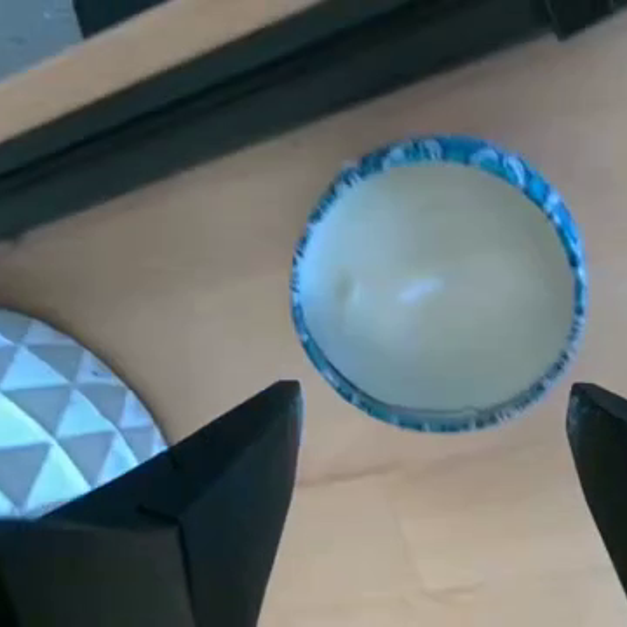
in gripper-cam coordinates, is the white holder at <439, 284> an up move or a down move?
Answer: Up
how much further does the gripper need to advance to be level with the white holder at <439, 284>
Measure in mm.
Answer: 16 mm
